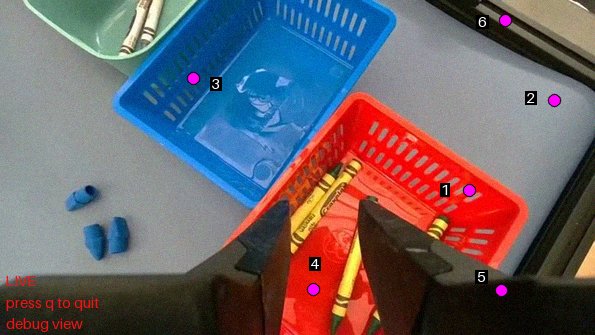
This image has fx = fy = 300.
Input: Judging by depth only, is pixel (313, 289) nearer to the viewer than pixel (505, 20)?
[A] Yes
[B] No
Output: A
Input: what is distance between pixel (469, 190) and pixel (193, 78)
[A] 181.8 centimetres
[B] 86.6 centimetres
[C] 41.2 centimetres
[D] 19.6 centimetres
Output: D
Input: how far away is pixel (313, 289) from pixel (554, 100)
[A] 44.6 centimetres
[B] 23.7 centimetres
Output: B
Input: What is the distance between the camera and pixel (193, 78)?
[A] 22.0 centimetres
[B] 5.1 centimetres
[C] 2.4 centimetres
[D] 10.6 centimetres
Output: A
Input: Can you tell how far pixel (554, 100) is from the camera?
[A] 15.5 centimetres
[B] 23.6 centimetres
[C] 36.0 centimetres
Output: B
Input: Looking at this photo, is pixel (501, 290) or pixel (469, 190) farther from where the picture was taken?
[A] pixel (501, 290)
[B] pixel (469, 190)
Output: B
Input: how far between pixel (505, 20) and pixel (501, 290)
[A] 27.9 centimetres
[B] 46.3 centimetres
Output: A
